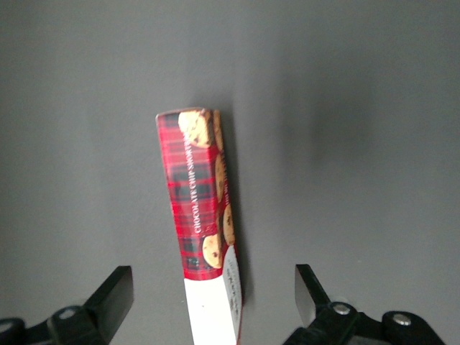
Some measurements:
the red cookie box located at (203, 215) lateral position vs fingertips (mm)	left 11
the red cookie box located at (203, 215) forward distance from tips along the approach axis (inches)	2.9
